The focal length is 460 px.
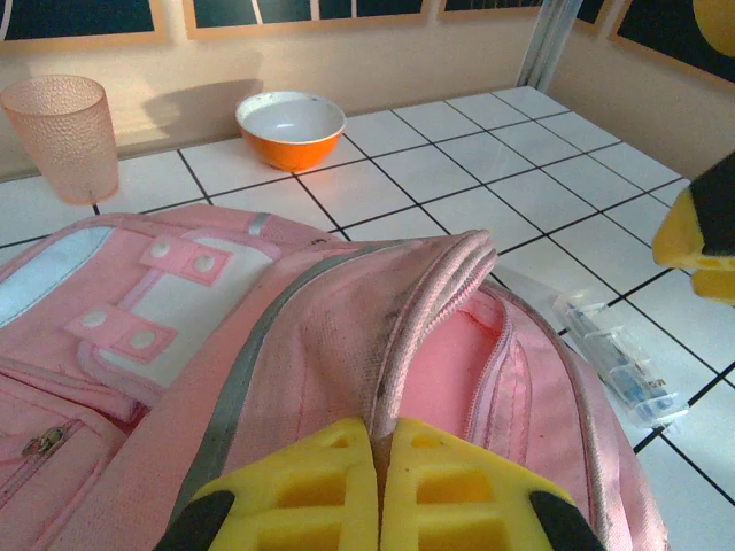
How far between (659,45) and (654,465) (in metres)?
0.617

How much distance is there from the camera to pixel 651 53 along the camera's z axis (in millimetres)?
661

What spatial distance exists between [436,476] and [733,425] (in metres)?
0.399

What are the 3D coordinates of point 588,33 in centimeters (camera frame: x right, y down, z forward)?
(36.0, -39.4, 72.6)

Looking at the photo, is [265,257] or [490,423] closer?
[490,423]

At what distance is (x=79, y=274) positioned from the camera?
0.975 ft

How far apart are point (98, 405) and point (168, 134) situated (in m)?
0.385

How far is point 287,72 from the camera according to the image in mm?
571

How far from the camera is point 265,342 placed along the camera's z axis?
0.140 metres

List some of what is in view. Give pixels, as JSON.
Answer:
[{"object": "clear packet", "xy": [614, 358]}]

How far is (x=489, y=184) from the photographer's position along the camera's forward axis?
547mm

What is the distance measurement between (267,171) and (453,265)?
1.407 feet

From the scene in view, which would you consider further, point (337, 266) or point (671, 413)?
point (671, 413)

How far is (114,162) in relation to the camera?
43.1cm

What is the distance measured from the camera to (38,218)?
1.350ft

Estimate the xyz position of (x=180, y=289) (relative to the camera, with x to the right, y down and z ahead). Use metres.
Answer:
(-0.114, 0.007, 0.280)

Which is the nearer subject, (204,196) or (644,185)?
(204,196)

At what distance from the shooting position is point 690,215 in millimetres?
205
